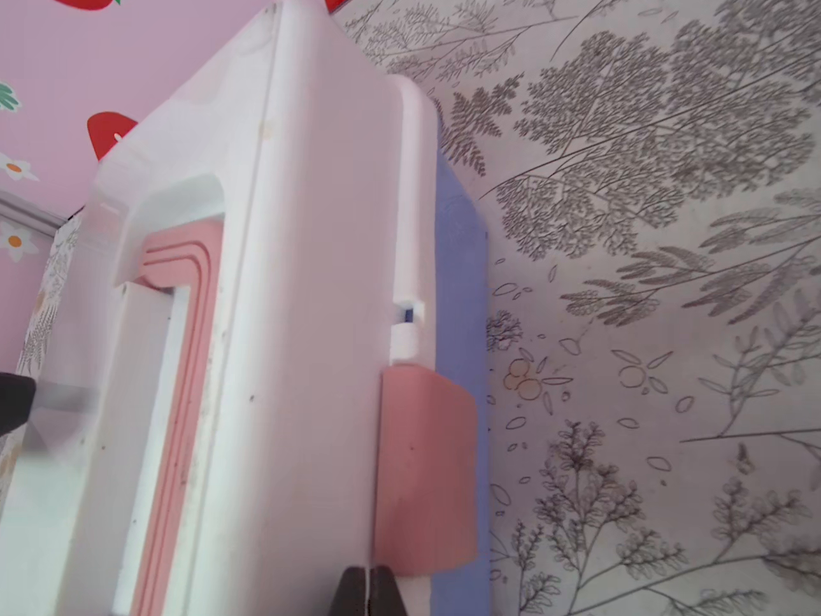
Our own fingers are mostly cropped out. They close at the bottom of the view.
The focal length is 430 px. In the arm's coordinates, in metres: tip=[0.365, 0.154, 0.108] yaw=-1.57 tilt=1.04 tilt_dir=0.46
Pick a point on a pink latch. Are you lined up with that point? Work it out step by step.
Pink latch: pixel (423, 467)
Going straight down, the gripper lands at: (431, 584)
Gap right in the image ≈ 0.012 m
Gap up in the image ≈ 0.026 m
Image right, in the arm's axes = (cos(yaw), sin(yaw)) = (cos(-1.57), sin(-1.57)) = (0.001, -1.000)
Image up, in the arm's axes = (-sin(yaw), cos(yaw)) = (1.000, 0.001)
Move = gap right × image right + gap up × image up = 0.012 × (0.001, -1.000) + 0.026 × (1.000, 0.001) = (0.026, -0.012) m
New position = tip + move = (0.365, 0.154) + (0.026, -0.012) = (0.391, 0.142) m
Distance to move = √(0.026² + (-0.012)²) = 0.029 m
Lined up (within 0.02 m)? 0.029 ≥ 0.02, so no
